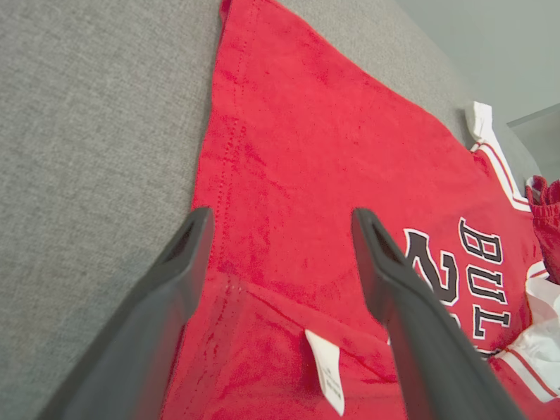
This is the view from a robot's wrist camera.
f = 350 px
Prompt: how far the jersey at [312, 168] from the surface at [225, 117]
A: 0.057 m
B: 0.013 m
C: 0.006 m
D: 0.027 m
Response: A

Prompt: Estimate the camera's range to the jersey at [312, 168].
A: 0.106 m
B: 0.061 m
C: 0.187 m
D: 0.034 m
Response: C

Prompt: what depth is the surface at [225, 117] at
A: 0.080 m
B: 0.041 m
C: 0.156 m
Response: C

